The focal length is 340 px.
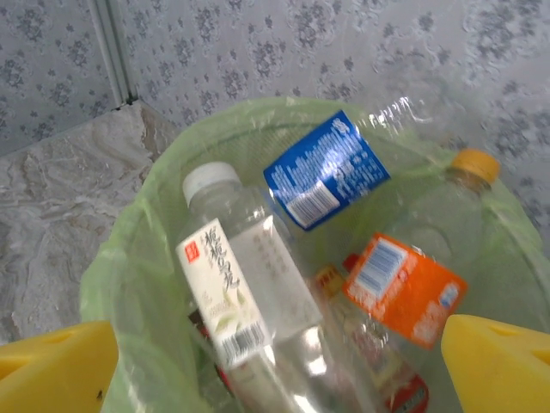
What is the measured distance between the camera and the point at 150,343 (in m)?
0.155

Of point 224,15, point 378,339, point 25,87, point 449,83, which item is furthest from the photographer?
point 25,87

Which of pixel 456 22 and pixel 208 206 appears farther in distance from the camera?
pixel 456 22

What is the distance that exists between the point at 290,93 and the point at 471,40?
21.3cm

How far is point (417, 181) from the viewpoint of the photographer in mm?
276

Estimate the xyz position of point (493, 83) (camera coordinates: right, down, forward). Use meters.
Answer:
(0.180, -0.103, 0.275)

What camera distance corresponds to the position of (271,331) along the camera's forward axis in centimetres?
18.6

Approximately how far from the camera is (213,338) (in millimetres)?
189

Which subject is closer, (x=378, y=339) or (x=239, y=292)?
(x=239, y=292)

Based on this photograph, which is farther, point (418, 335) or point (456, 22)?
point (456, 22)

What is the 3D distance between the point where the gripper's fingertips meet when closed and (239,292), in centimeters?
10.0

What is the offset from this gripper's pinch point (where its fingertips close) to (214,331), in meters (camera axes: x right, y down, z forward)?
(-0.036, 0.035, 0.096)

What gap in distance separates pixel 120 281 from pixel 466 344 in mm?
150

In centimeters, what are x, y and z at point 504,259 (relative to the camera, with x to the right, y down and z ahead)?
(15.9, 3.7, 23.2)

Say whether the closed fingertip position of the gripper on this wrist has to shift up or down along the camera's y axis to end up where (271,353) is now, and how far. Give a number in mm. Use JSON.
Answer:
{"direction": "down", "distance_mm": 44}

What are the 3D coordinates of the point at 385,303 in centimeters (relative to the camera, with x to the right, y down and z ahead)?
(6.7, 5.9, 20.6)

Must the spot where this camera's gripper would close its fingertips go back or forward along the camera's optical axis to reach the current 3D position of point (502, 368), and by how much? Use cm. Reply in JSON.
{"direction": "back", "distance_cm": 2.3}

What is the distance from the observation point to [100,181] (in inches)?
22.11

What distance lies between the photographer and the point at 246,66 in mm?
459

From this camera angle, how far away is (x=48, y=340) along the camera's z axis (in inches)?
3.08

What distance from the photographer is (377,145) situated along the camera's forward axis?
0.271 m

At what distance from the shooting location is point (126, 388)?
0.142 metres

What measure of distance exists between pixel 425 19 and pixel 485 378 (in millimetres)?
298

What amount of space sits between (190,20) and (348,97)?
0.276m

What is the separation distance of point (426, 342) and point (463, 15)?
0.818 feet

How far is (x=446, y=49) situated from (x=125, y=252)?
0.973 ft

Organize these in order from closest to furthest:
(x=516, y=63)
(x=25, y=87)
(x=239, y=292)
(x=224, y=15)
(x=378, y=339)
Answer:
(x=239, y=292)
(x=378, y=339)
(x=516, y=63)
(x=224, y=15)
(x=25, y=87)
